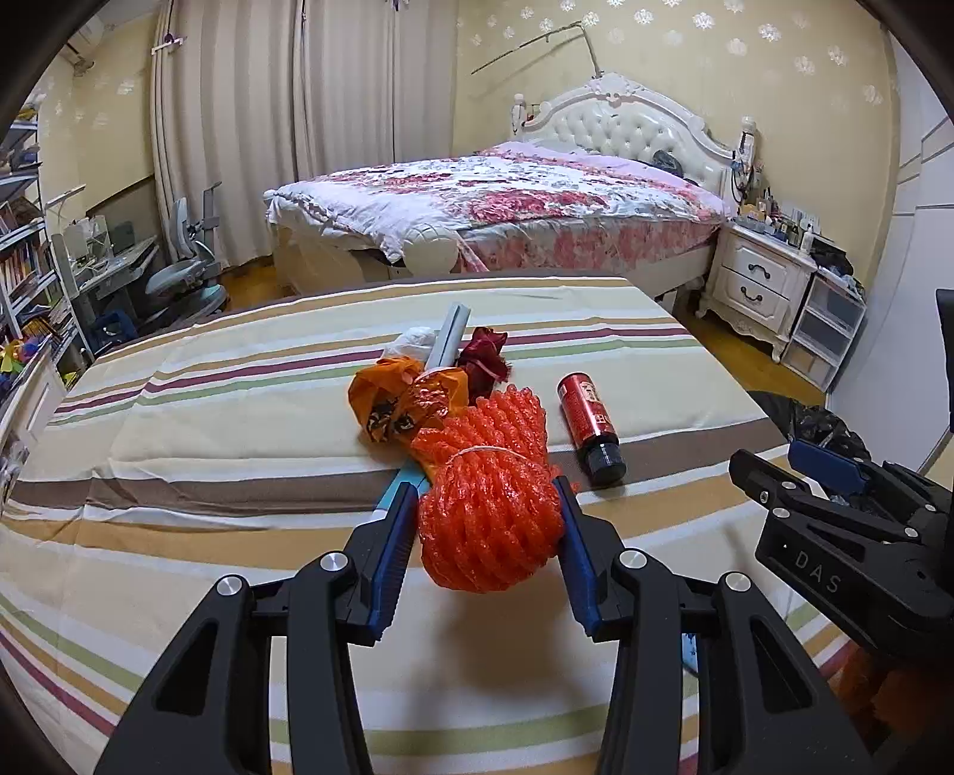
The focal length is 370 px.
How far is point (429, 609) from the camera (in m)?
0.137
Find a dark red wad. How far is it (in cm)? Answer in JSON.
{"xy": [486, 357], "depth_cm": 22.6}
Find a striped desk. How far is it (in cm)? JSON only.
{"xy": [179, 417], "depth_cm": 22.0}
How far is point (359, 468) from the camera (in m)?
0.194
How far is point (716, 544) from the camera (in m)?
0.151
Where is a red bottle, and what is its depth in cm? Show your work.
Position in the image: (589, 425)
Edges: (570, 437), (611, 423)
Span in pixels = √((611 - 570)² + (437 - 423)²) = 43 px
Real span ≈ 2.4 cm
Depth = focal length · real span / span in pixels = 370 · 2.4 / 43 = 20.7 cm
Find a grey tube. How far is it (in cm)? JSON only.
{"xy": [449, 333], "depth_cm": 23.3}
